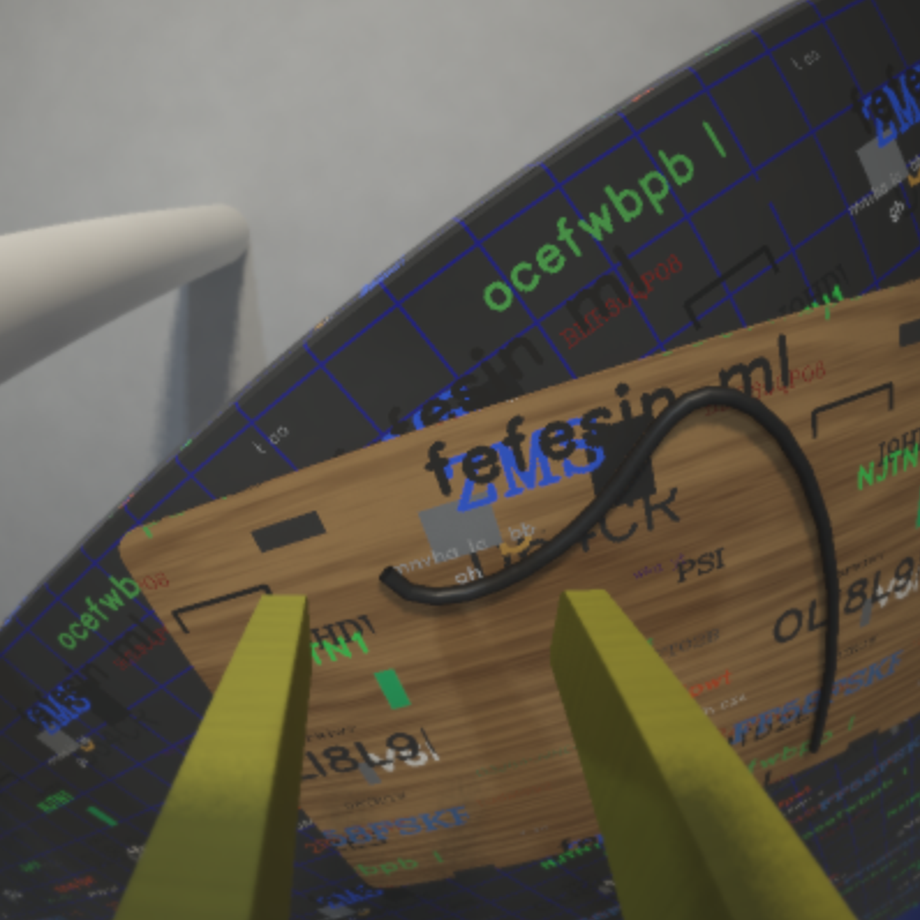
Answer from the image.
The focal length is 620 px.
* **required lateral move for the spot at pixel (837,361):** Right.
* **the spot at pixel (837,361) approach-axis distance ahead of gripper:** 10 cm.
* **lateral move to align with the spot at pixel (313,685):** Left by 4 cm.
